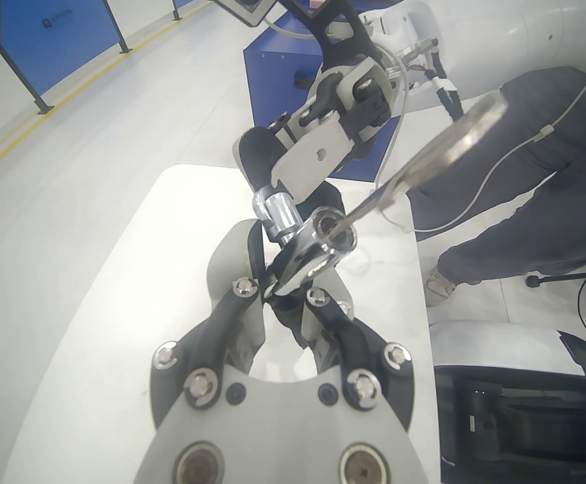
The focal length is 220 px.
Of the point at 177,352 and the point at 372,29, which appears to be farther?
the point at 372,29

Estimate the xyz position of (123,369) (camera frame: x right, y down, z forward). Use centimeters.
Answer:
(-25.0, 19.8, 32.4)

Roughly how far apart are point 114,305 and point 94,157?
6.245 feet

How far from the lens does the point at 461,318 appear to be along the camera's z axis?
962 mm

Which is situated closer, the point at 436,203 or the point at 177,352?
the point at 177,352

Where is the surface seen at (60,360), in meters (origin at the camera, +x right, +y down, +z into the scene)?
(-0.368, 0.194, 0.329)

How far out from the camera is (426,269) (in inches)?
42.96

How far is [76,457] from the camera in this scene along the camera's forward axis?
26.3cm

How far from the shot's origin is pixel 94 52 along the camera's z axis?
244.9 cm

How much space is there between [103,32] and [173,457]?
424.9 cm

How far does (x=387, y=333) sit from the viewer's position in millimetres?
340

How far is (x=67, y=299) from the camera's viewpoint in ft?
3.524

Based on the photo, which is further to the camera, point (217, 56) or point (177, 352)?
point (217, 56)

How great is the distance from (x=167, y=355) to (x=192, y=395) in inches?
0.73

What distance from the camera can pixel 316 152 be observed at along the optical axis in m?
0.105

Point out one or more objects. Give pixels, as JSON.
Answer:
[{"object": "keyhole", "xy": [331, 227]}, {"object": "chrome lock", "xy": [311, 257]}]

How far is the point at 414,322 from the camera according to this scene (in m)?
0.348

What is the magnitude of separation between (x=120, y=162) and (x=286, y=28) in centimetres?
155.7
